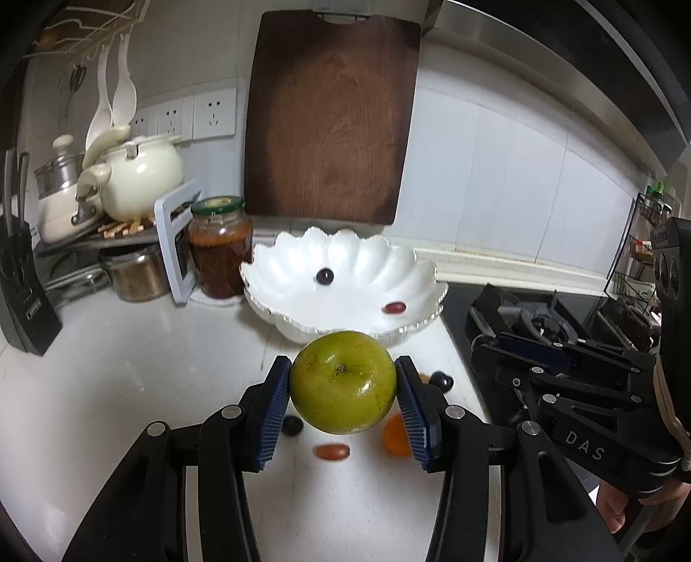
Operator: Need the farther of the surface at (239,392) and the green apple located at (343,383) from the camera.
Robot: surface at (239,392)
Operator: How far away does the brown cutting board located at (331,113) sit from the point where this was shot (inches)? Round it.
Robot: 14
Operator: how far away is the teapot located at (138,177) from the camera in this shot
(in inches) Round it.
Robot: 11
Operator: Where along the depth axis is the dark grape located at (292,426), counting from the camera (inches)? Round it.
Robot: 9
Operator: How far would I have to move to get from the dark grape located at (292,426) to the teapot located at (138,177) in a straight line (inches)? Round it.
Robot: 15
Operator: How far off is the brown cutting board located at (331,113) from the surface at (415,160) (inches)? Round it.
Robot: 7
Operator: Which sits closer to the camera, the surface at (540,282) or the red grape located at (394,308), in this frame?
Robot: red grape located at (394,308)
